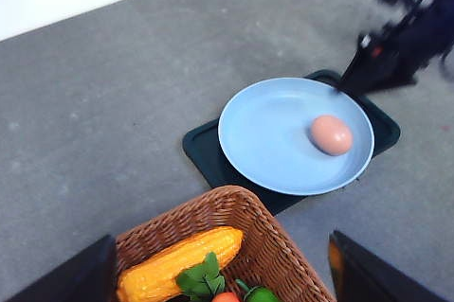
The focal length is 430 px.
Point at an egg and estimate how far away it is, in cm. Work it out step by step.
Position in the image: (332, 135)
Endpoints: (315, 119), (347, 151)
Apparent span = √((347 - 315)² + (151 - 119)²) = 45 px
Actual span ≈ 6.2 cm
Depth = focal length × actual span / apparent span = 430 × 6.2 / 45 = 59.2 cm
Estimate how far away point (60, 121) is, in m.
0.619
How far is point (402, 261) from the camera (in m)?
0.487
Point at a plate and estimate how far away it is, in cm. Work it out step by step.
Position in the image: (266, 119)
Endpoints: (219, 136), (372, 136)
Apparent span = 372 - 219 = 153 px
Actual span ≈ 20.6 cm
Depth = focal length × actual span / apparent span = 430 × 20.6 / 153 = 57.9 cm
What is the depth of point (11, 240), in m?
0.503
